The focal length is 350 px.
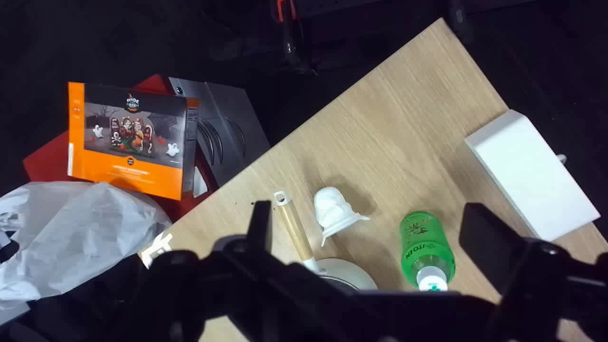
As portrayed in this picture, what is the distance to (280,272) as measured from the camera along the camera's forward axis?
9.5 centimetres

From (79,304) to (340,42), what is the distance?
4.451 feet

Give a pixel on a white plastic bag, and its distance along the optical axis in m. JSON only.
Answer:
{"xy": [80, 232], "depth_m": 0.793}

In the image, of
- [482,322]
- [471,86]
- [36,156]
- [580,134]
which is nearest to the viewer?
[482,322]

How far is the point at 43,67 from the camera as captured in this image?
1.64 meters

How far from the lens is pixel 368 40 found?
23.52 inches

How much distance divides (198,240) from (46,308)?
95.9cm

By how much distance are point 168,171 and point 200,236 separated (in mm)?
243

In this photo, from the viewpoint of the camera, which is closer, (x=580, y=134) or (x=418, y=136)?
(x=418, y=136)

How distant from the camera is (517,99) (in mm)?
1193

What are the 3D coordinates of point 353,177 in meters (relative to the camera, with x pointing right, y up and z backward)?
(0.086, -0.009, -0.604)

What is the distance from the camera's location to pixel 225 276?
0.364 ft

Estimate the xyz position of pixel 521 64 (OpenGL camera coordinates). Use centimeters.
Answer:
(73.3, 36.5, -117.5)

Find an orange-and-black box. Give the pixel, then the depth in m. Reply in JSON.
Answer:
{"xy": [130, 143], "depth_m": 0.876}

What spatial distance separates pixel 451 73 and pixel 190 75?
1.20 meters

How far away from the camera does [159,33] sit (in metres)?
1.48

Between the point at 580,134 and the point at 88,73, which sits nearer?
the point at 580,134

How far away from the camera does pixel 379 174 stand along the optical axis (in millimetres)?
592

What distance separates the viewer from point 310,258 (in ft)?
1.85
